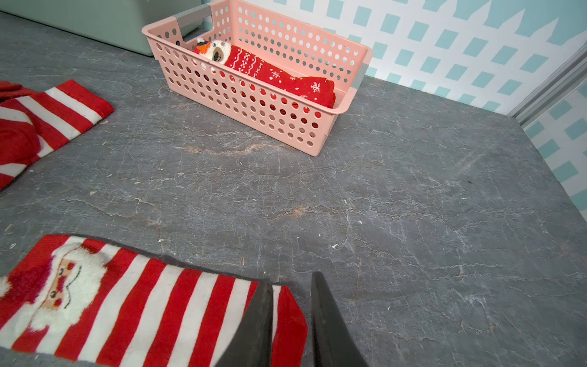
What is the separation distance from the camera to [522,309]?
0.223 meters

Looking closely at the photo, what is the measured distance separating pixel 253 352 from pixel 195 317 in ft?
0.468

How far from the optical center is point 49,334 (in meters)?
0.160

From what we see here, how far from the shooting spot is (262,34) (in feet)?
1.385

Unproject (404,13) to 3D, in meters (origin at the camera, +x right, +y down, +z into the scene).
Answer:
(0.244, -0.322, 0.432)

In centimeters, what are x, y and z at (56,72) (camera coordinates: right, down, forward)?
(-37.9, -16.0, 33.4)

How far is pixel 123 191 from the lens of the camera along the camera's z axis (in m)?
0.234

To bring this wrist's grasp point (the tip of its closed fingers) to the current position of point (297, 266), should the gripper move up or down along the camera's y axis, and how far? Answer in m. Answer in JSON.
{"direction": "down", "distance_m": 0.035}

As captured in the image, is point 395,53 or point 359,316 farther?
point 395,53

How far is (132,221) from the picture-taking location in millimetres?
217

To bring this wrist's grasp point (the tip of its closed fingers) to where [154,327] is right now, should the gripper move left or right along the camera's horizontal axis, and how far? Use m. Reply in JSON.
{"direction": "left", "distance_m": 0.109}

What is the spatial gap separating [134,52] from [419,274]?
578 millimetres

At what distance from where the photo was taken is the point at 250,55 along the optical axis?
14.18 inches

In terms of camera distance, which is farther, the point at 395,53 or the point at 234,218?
the point at 395,53

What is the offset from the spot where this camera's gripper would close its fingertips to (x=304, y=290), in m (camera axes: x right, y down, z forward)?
(0.015, 0.053, 0.108)

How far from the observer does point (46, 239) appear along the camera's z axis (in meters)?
0.193

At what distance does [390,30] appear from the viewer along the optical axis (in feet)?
1.501

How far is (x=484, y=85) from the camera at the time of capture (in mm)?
486

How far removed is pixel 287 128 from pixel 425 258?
22.7 cm

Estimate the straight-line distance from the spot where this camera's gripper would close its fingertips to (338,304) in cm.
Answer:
13.2

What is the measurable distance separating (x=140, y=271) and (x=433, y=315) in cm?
28.6

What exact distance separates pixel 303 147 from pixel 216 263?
17.9 cm

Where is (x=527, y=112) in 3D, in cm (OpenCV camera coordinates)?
(55.3, -14.1, 47.4)

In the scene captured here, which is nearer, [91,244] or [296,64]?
[91,244]

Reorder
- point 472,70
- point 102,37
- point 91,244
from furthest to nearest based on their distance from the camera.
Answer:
1. point 472,70
2. point 102,37
3. point 91,244

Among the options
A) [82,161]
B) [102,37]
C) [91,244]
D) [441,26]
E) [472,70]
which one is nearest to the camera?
[91,244]

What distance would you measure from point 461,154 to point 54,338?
1.812ft
